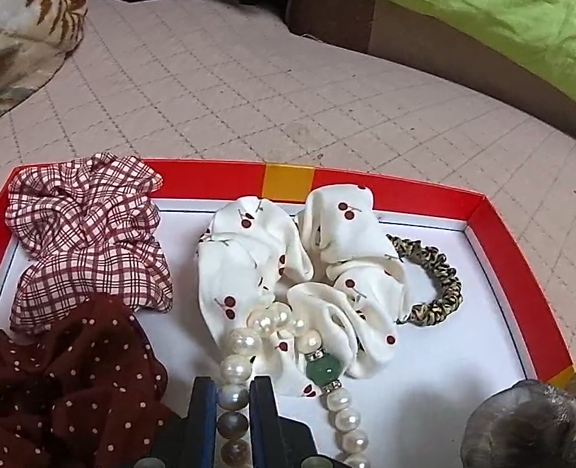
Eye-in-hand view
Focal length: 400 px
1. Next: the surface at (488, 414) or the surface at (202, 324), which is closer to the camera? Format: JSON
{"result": "surface at (488, 414)"}
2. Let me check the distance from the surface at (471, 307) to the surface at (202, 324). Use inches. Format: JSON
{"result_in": 5.4}
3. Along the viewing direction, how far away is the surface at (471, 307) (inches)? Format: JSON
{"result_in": 7.6}
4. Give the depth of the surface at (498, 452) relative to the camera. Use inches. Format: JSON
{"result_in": 3.9}
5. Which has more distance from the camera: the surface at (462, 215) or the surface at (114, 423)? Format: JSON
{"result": "surface at (462, 215)"}
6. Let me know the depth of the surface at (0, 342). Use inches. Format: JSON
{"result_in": 4.3}
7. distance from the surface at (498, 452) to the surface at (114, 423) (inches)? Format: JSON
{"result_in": 4.6}
